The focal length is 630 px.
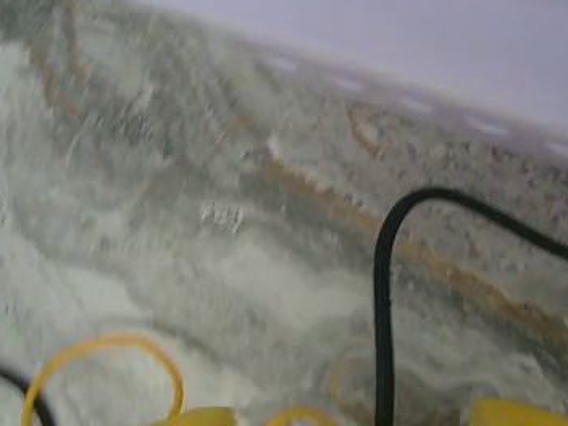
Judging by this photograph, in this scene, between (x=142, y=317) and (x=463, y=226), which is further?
(x=142, y=317)

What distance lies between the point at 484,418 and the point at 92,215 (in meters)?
0.118

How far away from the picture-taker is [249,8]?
61 mm

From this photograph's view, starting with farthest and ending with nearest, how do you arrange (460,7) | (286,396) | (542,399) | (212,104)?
(212,104) → (286,396) → (542,399) → (460,7)

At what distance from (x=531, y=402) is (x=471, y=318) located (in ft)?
0.064

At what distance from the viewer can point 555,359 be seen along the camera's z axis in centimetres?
11.8

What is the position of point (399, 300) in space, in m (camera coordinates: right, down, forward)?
(0.025, 0.019, 0.132)

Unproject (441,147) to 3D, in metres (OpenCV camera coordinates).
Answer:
(0.034, -0.014, 0.134)

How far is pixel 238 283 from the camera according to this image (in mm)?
148

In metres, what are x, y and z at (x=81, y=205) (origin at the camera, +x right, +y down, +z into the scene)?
(-0.052, -0.002, 0.170)

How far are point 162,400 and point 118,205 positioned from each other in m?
0.050

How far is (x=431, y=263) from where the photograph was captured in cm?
13.1

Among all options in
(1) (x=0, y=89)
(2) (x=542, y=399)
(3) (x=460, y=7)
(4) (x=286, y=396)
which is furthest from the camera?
(1) (x=0, y=89)

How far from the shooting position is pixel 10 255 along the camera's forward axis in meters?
0.177

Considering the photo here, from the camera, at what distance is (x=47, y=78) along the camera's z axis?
7.20 inches

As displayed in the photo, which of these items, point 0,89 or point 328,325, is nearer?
point 328,325

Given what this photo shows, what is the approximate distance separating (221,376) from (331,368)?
2.6 centimetres

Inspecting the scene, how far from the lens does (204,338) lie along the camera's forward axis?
149 millimetres

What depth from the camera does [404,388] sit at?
0.129 meters

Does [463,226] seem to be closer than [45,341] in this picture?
Yes

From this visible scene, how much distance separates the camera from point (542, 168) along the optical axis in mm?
125

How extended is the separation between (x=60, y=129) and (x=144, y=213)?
38 mm

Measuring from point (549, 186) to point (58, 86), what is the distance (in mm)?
133
